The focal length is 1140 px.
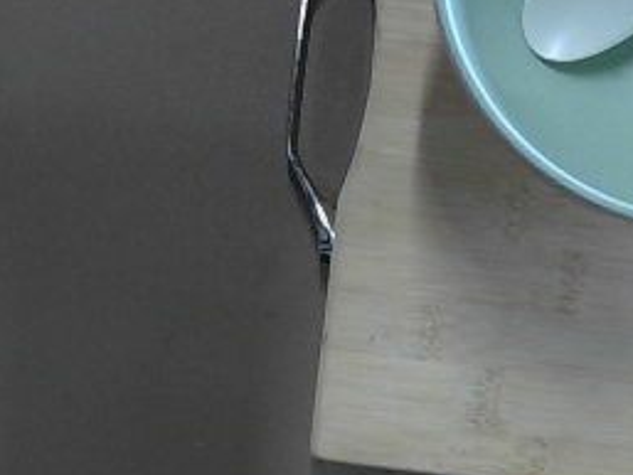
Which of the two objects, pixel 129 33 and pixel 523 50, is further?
pixel 129 33

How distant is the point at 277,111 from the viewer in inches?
13.92

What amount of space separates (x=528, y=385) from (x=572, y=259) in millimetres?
40

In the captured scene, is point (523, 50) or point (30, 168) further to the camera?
point (30, 168)

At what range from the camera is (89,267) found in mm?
360

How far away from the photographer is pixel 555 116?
29.9cm

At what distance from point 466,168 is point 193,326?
97mm

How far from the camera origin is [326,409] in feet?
1.132

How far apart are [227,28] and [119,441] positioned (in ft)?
0.433

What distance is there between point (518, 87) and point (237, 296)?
112 mm

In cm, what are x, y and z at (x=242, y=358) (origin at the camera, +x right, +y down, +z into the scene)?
(-2.3, 3.7, 35.5)

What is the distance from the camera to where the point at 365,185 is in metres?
0.343

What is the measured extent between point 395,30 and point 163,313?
0.112 m

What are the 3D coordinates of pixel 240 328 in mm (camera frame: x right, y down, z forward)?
(-23, 28, 355)

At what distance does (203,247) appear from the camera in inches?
14.01

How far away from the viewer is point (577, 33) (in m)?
0.309

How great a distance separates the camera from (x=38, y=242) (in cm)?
36.1

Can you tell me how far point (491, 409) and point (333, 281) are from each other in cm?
6.1

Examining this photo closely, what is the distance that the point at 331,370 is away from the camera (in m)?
0.345

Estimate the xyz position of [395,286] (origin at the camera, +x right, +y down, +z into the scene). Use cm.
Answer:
(2.4, 1.5, 34.2)
